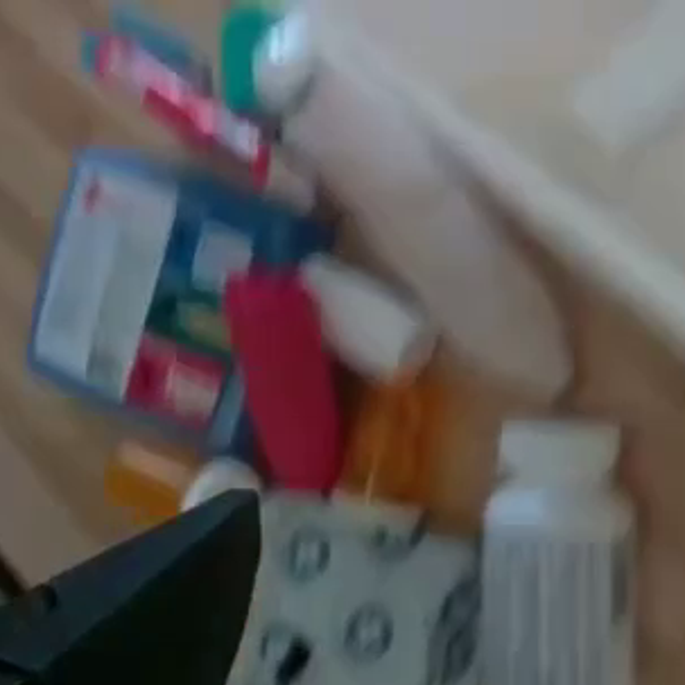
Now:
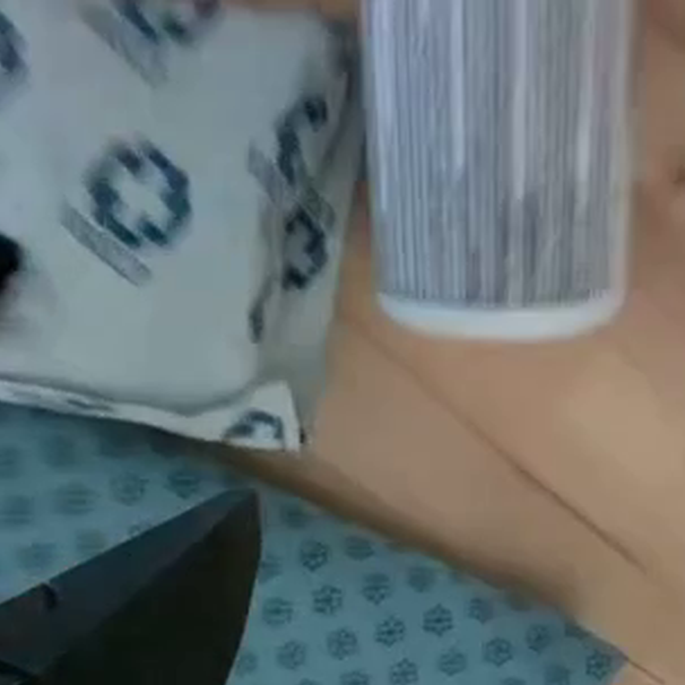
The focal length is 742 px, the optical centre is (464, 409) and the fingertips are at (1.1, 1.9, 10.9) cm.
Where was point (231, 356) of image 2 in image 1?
out of view
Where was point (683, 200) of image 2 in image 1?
out of view
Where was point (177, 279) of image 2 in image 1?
[381, 674]
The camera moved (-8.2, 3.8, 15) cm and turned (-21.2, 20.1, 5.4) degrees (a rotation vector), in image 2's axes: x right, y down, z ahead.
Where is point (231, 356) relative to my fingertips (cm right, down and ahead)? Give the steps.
In image 1: out of view, so can't triangulate
Depth by eye ≈ 19.5 cm
Right of the camera = (x - centre x) × depth / focal length = (231 - 464) × 19.5 / 742 = -6.1 cm
Down from the camera = (y - centre y) × depth / focal length = (356 - 409) × 19.5 / 742 = -1.4 cm
Offset = (right, down, depth) - fingertips = (-6.1, -1.4, 19.5) - (1.1, 1.9, 10.9) = (-7.2, -3.3, 8.6) cm
Between the fingers? no
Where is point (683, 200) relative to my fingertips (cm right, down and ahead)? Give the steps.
In image 1: out of view, so can't triangulate
Depth by eye ≈ 22.3 cm
Right of the camera = (x - centre x) × depth / focal length = (683 - 464) × 22.3 / 742 = 6.6 cm
Down from the camera = (y - centre y) × depth / focal length = (200 - 409) × 22.3 / 742 = -6.3 cm
Offset = (right, down, depth) - fingertips = (6.6, -6.3, 22.3) - (1.1, 1.9, 10.9) = (5.5, -8.2, 11.4) cm
Between the fingers? no
